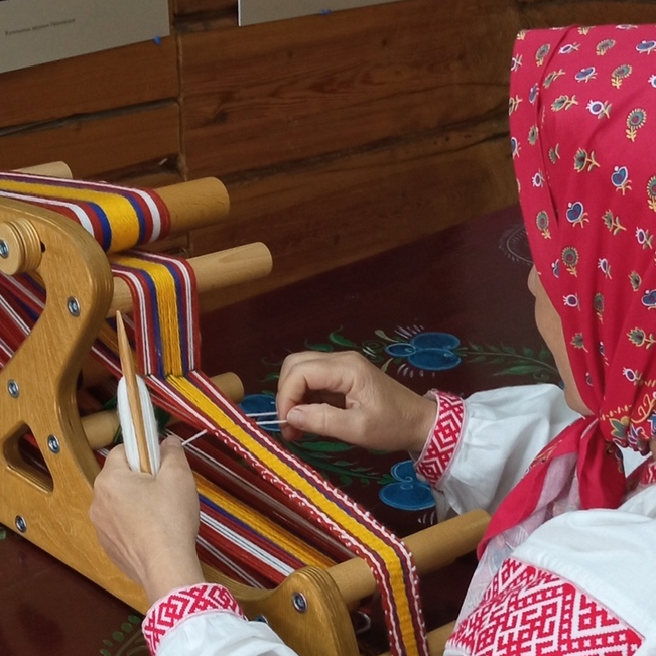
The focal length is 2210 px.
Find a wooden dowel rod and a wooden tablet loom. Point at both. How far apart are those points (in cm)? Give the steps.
Wooden dowel rod: at (211, 273), depth ≈ 163.6 cm
Wooden tablet loom: at (41, 429), depth ≈ 157.6 cm
Difference in the image plane ≈ 16.6 cm
Depth difference = 163.6 - 157.6 = 6.0 cm
Total distance = sqrt(difference in the image plane^2 + depth difference^2) = sqrt(16.6^2 + 6.0^2) = 17.7 cm
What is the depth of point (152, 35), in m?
2.28
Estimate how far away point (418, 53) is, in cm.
266.8
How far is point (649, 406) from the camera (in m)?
1.38
